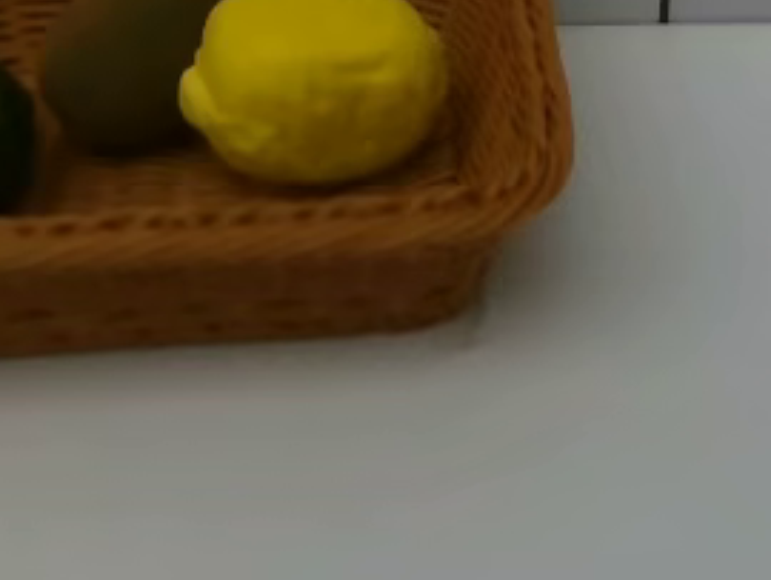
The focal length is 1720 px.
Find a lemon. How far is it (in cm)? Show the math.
Position in the image: (318, 78)
Opposite edges: (184, 78), (444, 78)
Apparent size = 444 − 184 = 260 px
Actual size ≈ 8.2 cm
Depth = focal length × actual size / apparent size = 1720 × 8.2 / 260 = 54.2 cm
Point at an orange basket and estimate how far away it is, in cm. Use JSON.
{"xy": [127, 250], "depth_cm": 47.9}
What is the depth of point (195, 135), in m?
0.597
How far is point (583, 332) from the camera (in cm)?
55.3
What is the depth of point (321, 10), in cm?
54.1
